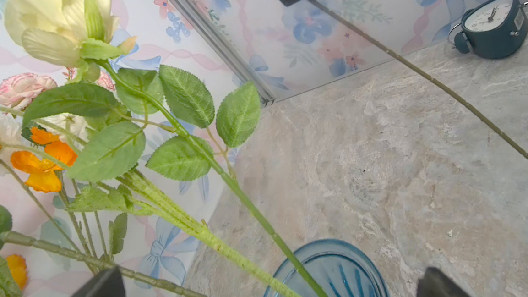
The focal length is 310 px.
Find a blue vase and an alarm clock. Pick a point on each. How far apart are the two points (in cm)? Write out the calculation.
Blue vase: at (335, 262), depth ≈ 22.4 cm
Alarm clock: at (494, 25), depth ≈ 47.8 cm
Gap across the image ≈ 37.5 cm
Depth gap = 47.8 - 22.4 = 25.4 cm
Total distance = √(gap across the image² + depth gap²) = √(37.5² + 25.4²) = 45.3 cm
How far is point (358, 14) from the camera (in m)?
0.70
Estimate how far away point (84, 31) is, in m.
0.21
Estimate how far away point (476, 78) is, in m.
0.50
